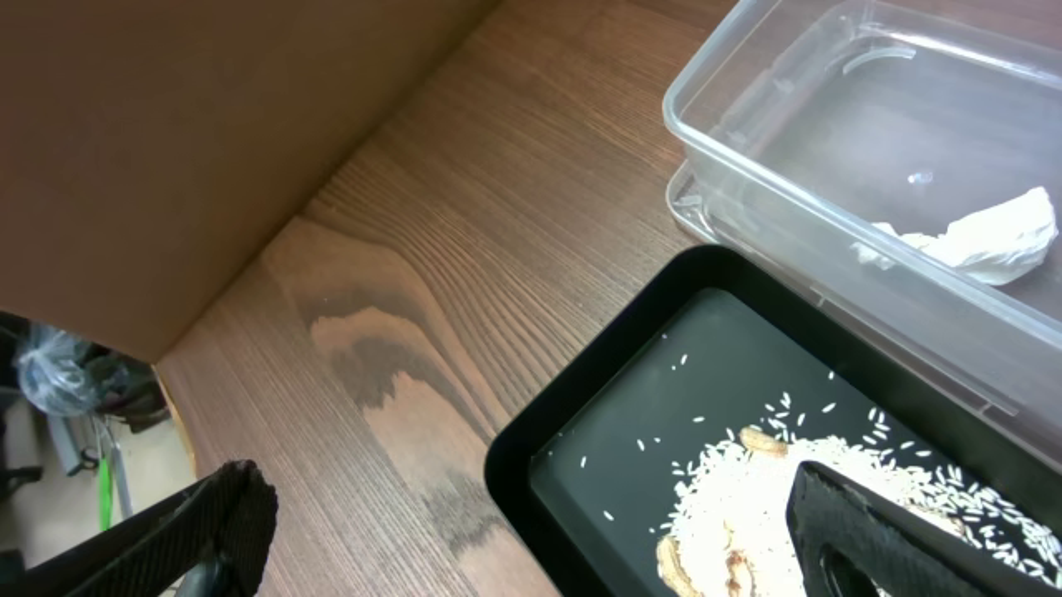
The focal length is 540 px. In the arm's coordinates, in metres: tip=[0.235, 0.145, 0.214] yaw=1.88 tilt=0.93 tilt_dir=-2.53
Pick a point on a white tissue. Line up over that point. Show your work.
White tissue: pixel (993, 246)
Where the gripper would land: (684, 523)
Offset right in the picture ≈ 0.157 m
Offset up in the picture ≈ 0.118 m
Picture right, in the arm's axes = (cos(yaw), sin(yaw)) = (cos(1.88), sin(1.88)) = (-0.304, 0.953)
Picture up, in the arm's axes = (-sin(yaw), cos(yaw)) = (-0.953, -0.304)
Move = offset right × picture right + offset up × picture up = 0.157 × (-0.304, 0.953) + 0.118 × (-0.953, -0.304) = (-0.160, 0.114) m
Goal = tip + move = (0.235, 0.145) + (-0.160, 0.114) = (0.075, 0.259) m
Length of the move = √((-0.160)² + 0.114²) = 0.196 m
Already lined up (within 0.02 m)? 0.196 ≥ 0.02, so no
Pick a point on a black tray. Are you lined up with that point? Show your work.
Black tray: pixel (717, 314)
Where the gripper would land: (684, 523)
Offset right in the picture ≈ 0.031 m
Offset up in the picture ≈ 0.115 m
Picture right, in the arm's axes = (cos(yaw), sin(yaw)) = (cos(1.88), sin(1.88)) = (-0.304, 0.953)
Picture up, in the arm's axes = (-sin(yaw), cos(yaw)) = (-0.953, -0.304)
Move = offset right × picture right + offset up × picture up = 0.031 × (-0.304, 0.953) + 0.115 × (-0.953, -0.304) = (-0.119, -0.005) m
Goal = tip + move = (0.235, 0.145) + (-0.119, -0.005) = (0.116, 0.140) m
Length of the move = √((-0.119)² + (-0.005)²) = 0.119 m
Lined up (within 0.02 m)? 0.119 ≥ 0.02, so no
